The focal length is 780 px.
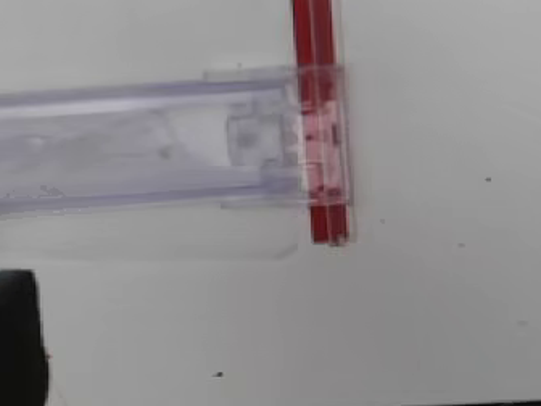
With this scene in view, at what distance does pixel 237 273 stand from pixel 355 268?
0.109 feet

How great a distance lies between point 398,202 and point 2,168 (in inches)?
4.24

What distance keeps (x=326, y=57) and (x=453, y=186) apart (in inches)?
1.98

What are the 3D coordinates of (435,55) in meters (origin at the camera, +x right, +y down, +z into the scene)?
(0.043, -0.038, 0.200)

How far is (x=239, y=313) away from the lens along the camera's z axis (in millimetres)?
232

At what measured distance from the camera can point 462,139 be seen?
0.683 ft

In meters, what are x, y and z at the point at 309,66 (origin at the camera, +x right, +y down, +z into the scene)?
(0.010, -0.035, 0.202)

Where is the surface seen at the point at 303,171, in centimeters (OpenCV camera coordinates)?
(0.9, -0.8, 21.2)

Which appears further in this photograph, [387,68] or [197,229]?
[197,229]

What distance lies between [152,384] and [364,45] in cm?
11.8

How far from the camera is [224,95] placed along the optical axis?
0.206 metres

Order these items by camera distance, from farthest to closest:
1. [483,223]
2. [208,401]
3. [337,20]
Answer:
[208,401] → [483,223] → [337,20]

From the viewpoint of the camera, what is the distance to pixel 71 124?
211 mm

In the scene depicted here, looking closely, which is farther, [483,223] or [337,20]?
[483,223]

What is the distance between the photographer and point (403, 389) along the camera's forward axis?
0.786 feet

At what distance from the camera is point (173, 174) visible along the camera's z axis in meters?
0.215

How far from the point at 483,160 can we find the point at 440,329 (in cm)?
5.3

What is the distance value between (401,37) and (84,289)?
114 mm

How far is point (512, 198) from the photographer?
21.4 cm

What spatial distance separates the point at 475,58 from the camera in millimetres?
199

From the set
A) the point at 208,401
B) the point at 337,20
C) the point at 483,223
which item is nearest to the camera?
the point at 337,20

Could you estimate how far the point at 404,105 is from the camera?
205 mm
